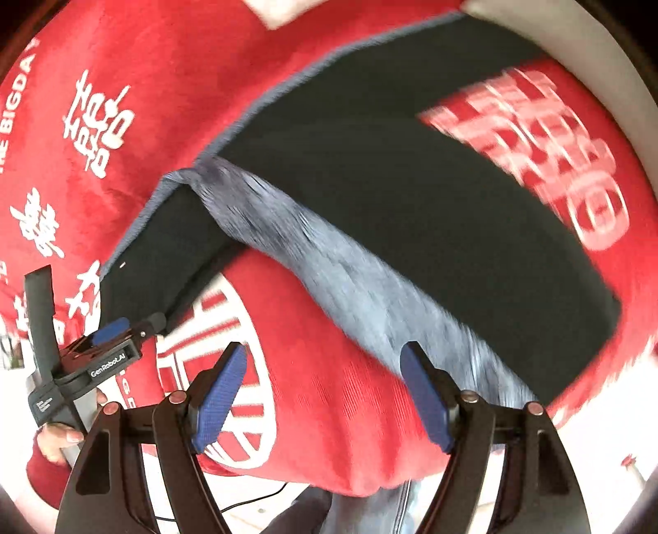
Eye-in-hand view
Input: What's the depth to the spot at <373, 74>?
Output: Its depth is about 6.8 inches.
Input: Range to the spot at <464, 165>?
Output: Close to 5.4 inches.
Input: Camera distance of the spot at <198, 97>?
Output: About 9.2 inches.
